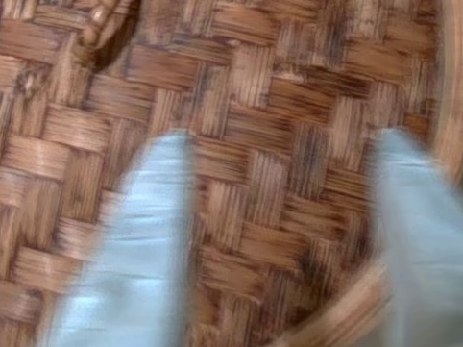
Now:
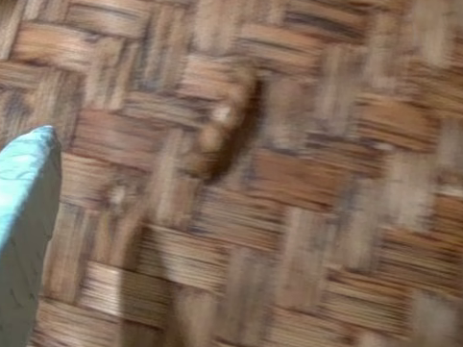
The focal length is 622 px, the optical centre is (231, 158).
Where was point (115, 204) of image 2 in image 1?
[26, 89]
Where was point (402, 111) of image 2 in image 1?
[249, 14]
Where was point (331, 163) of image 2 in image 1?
[191, 55]
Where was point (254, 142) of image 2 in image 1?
[131, 40]
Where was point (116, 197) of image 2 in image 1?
[27, 84]
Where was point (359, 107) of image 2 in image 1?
[214, 12]
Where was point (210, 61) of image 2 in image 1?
out of view
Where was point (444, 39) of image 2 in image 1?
out of view
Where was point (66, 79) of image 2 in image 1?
out of view
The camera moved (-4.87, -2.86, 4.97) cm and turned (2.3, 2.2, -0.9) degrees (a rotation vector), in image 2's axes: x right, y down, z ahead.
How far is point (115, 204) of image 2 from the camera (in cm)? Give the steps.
Match in image 1: (26, 89)
Lens distortion: small
Corrected for the turn = (26, 89) rotated by (-2.3, -2.2, 0.9) degrees = (1, 110)
Disparity in x = 1 - 115 = -114 px
Pixels from centre = 1 - 231 = -230 px
Depth = (focal length * move right - pixels from centre * move ahead) / disparity = (622 * (-4.87) - (-230) * 4.97) / (-114) = (-3029.14 - (-1143.1)) / (-114) = -1886.04 / (-114) = 16.5 cm
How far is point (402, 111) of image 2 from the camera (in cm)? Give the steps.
Match in image 1: (249, 14)
Lens distortion: small
Corrected for the turn = (249, 14) rotated by (-2.3, -2.2, 0.9) degrees = (227, 40)
Disparity in x = 227 - 402 = -175 px
Pixels from centre = 227 - 231 = -4 px
Depth = (focal length * move right - pixels from centre * move ahead) / disparity = (622 * (-4.87) - (-4) * 4.97) / (-175) = (-3029.14 - (-19.88)) / (-175) = -3009.26 / (-175) = 17.2 cm
